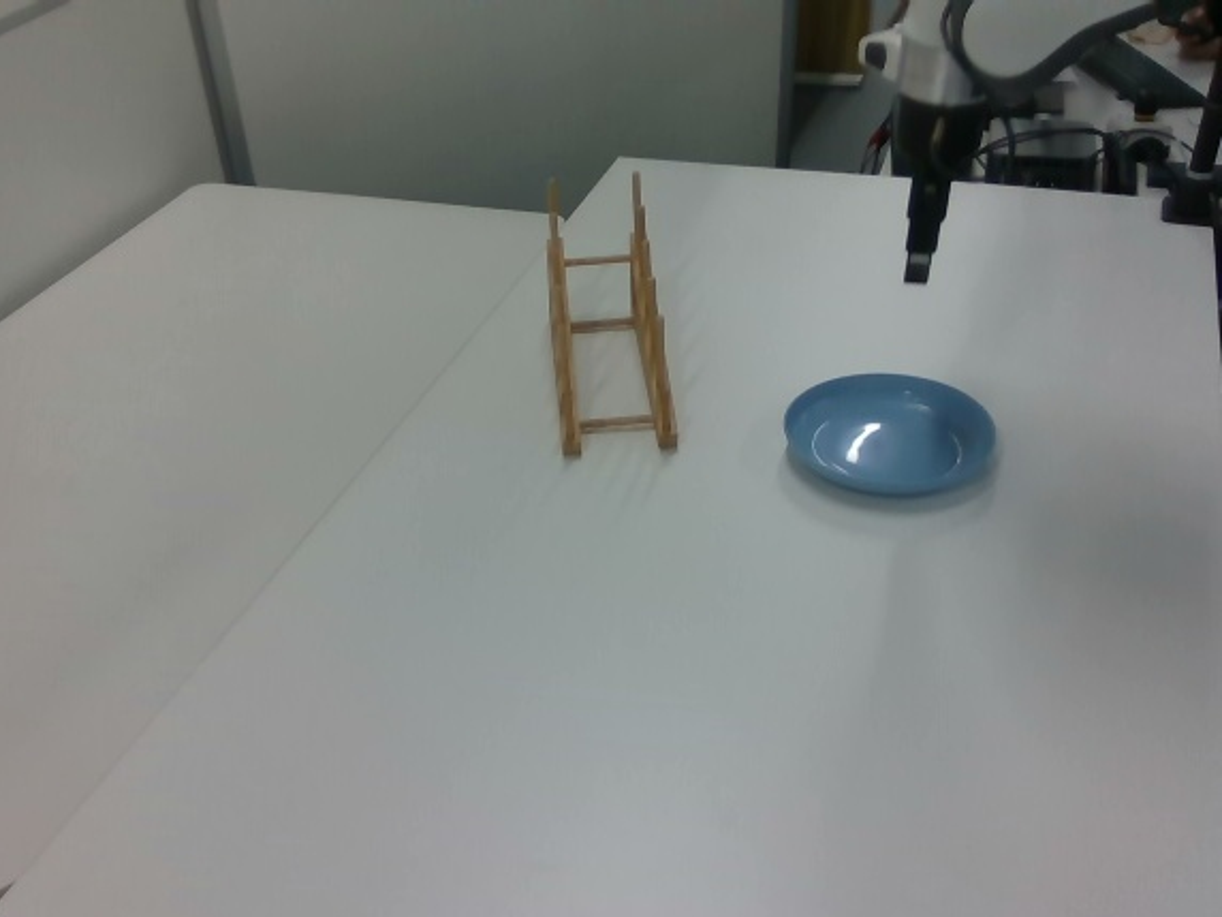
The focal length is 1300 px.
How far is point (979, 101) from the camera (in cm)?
114.6
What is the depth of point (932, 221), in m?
1.159
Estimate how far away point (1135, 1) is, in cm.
91.4
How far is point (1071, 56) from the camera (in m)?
0.959
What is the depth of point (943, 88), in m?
1.109
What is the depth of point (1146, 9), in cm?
91.5
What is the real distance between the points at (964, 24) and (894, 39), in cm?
16.1
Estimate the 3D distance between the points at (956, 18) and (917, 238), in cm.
22.2
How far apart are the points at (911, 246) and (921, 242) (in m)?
0.010
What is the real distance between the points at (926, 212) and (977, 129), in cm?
8.2
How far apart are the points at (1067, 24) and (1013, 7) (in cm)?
4.0
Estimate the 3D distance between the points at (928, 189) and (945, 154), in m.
0.036
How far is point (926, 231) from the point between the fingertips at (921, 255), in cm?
4.4
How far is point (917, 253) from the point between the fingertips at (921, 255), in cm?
6.6
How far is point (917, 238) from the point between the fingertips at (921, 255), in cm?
8.8
